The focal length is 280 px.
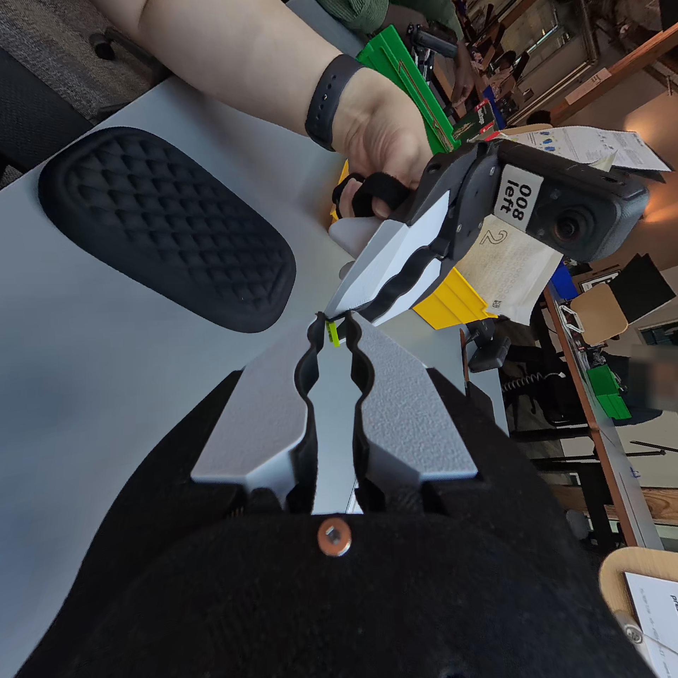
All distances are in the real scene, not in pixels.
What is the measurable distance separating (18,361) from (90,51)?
152.8 cm

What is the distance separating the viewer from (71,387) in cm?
16.5

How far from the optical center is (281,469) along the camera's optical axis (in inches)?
2.67

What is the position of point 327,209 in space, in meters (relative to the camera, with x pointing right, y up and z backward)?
(-0.016, 0.184, -0.403)

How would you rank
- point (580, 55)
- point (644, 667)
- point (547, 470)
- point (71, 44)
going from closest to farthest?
1. point (644, 667)
2. point (71, 44)
3. point (547, 470)
4. point (580, 55)

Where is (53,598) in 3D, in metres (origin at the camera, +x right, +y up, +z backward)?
(-0.137, -0.125, -0.137)

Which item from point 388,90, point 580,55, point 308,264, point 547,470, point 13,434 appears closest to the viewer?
point 13,434

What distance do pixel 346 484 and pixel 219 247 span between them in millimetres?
247

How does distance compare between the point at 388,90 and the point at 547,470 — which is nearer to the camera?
the point at 388,90

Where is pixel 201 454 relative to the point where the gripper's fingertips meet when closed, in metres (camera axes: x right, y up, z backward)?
(-0.032, -0.041, 0.085)

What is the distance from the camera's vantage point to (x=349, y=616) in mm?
41

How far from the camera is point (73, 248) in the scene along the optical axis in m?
0.187

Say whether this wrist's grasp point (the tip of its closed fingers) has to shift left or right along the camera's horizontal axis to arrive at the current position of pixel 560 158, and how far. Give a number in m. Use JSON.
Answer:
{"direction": "right", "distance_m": 0.140}

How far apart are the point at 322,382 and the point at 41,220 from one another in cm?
23.9

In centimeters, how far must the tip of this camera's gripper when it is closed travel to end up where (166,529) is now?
11.5

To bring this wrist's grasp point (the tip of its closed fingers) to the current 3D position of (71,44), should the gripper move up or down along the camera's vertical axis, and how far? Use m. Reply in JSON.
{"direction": "up", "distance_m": 1.001}

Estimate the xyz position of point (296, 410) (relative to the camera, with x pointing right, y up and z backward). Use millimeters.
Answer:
(-12, -20, -80)

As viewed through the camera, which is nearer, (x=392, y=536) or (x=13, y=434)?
(x=392, y=536)

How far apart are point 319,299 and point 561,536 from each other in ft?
0.978

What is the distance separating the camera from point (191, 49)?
0.793 feet

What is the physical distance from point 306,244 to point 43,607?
0.339 m

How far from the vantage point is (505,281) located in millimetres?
417

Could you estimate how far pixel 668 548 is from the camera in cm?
273.1

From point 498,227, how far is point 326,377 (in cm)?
39.0

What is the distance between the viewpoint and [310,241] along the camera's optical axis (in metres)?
0.356

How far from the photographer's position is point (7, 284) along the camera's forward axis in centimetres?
16.1

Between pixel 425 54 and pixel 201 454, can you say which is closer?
pixel 201 454
